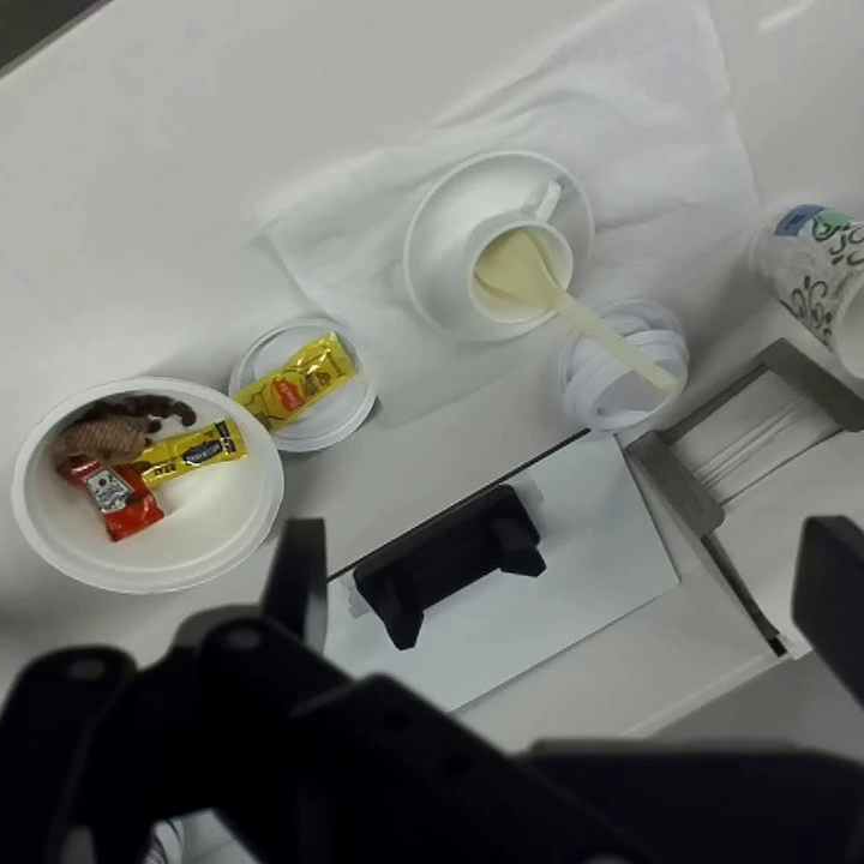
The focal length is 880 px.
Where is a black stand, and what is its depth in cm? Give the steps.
Pixel: (447, 559)
Edges: (372, 611), (531, 519)
Size in pixels = √((531 − 372)² + (611 − 519)²) = 184 px
True size ≈ 13.1 cm
Depth = focal length × true size ÷ size in pixels = 880 × 13.1 ÷ 184 = 62.7 cm
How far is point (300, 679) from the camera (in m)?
0.11
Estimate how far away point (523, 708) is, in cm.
78.4
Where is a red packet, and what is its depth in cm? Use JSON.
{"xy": [113, 493], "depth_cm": 53.0}
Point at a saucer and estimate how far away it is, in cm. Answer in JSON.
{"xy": [454, 204], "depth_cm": 51.0}
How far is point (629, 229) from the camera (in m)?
0.55
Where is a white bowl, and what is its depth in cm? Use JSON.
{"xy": [202, 541], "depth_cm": 56.1}
